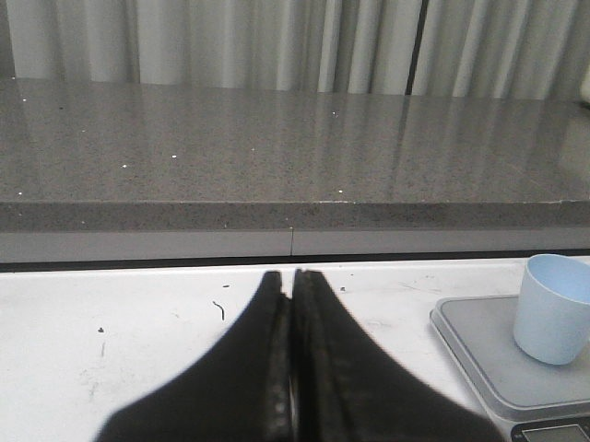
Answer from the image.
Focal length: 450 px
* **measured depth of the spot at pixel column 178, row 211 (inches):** 22
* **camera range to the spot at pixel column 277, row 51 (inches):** 44
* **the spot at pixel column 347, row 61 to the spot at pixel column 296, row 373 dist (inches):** 46
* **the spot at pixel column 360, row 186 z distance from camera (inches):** 25
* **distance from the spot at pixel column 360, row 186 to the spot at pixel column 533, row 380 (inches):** 12
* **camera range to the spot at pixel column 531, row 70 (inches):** 50
